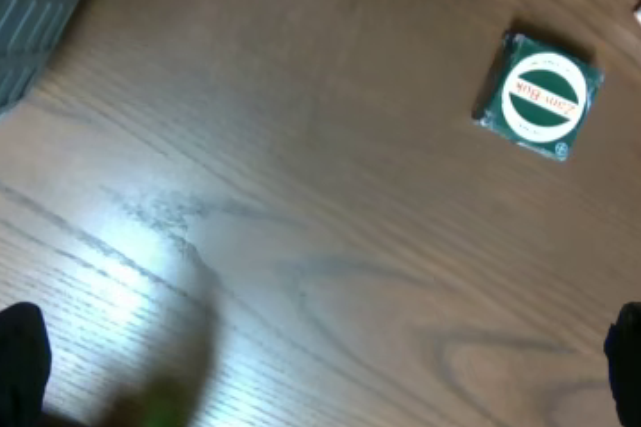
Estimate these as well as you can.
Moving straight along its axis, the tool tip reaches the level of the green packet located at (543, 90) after 10.5 inches.
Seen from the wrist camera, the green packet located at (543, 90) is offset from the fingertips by 5.4 inches to the right.
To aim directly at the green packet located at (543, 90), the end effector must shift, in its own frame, down.
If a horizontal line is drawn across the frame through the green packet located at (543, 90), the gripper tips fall below it.
